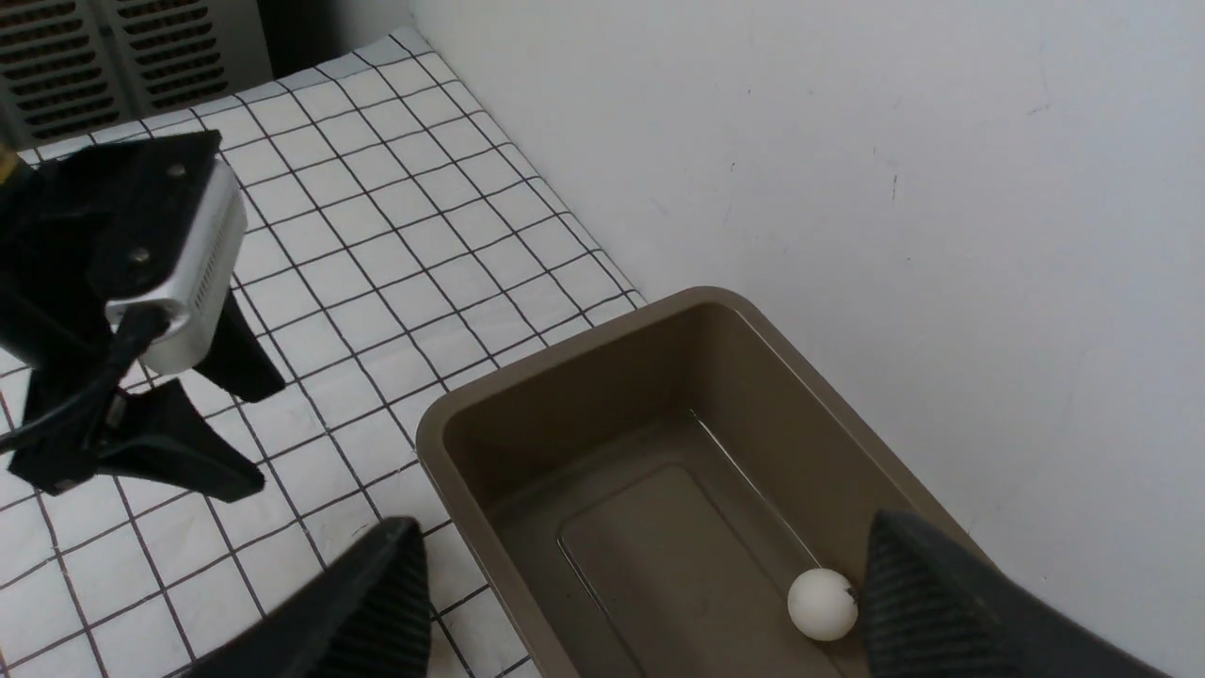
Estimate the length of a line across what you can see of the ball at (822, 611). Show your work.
Real size ≈ 4.0 cm
Endpoints: (822, 568), (822, 640)
Size in the image = 640 - 568 = 72 px
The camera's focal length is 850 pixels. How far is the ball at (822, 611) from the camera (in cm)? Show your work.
Depth = focal length · real size / size in the image = 850 · 4.0 / 72 = 47.2 cm
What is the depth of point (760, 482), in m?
0.56
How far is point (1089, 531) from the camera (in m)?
0.40
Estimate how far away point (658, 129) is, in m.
0.56
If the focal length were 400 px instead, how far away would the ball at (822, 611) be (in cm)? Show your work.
Depth = focal length · real size / size in the image = 400 · 4.0 / 72 = 22.2 cm
